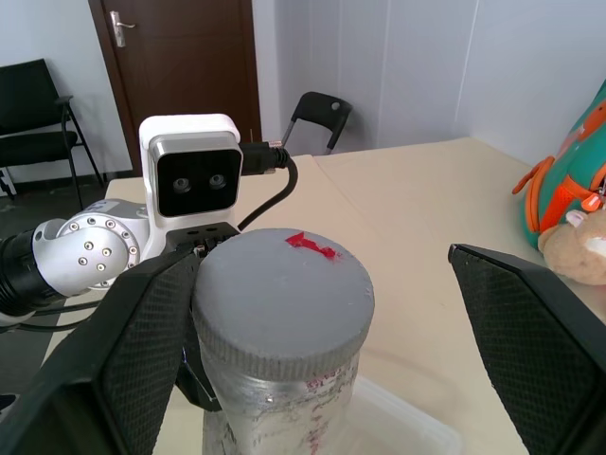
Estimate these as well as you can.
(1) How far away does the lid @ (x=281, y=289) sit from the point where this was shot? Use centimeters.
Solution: ~9.7 centimeters.
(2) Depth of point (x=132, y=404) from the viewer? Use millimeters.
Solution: ~61 millimeters.
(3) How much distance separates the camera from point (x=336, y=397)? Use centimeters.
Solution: ~9.8 centimeters.
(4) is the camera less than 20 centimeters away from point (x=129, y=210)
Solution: No.
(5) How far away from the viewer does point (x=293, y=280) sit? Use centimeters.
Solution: ~10.0 centimeters.
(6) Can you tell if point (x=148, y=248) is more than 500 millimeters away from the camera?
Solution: No.
